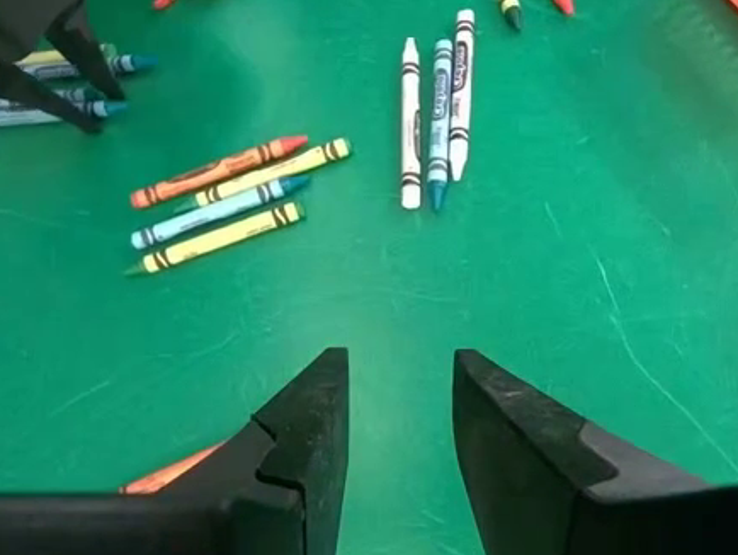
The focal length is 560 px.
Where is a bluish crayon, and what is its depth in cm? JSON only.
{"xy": [281, 188], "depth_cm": 26.6}
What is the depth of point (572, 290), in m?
0.234
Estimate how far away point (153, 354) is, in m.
0.257
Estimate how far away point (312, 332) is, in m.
0.247
